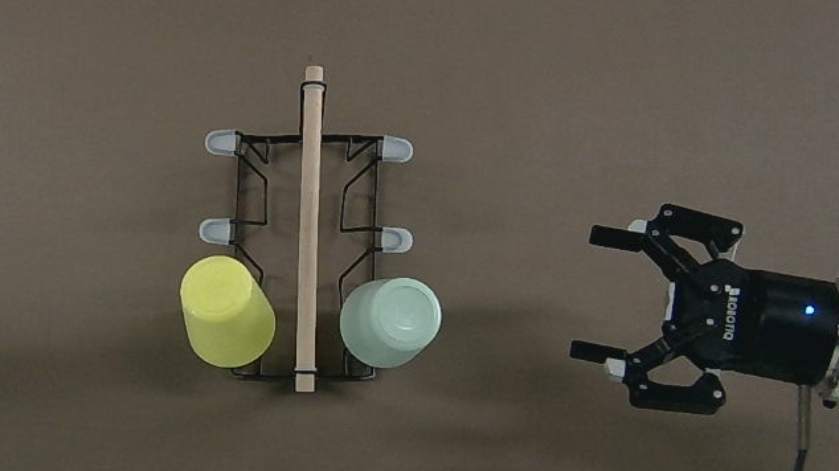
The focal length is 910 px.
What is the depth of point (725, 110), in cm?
87.6
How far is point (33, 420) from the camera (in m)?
0.842
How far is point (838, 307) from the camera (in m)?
0.602
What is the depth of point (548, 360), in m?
0.845
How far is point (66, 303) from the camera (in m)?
0.851
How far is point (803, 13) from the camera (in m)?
0.883
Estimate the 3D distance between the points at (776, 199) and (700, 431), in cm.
23.4
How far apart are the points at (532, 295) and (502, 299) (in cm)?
2.9
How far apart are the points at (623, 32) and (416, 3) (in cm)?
20.4
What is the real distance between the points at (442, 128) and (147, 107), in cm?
28.6
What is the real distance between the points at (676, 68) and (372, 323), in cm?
42.7
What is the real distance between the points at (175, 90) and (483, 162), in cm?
30.6
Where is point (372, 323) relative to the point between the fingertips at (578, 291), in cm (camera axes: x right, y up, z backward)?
-15.0, -2.6, -3.1
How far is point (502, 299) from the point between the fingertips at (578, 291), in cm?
18.2
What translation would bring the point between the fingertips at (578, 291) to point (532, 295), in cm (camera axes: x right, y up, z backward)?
1.3, -1.1, -18.2
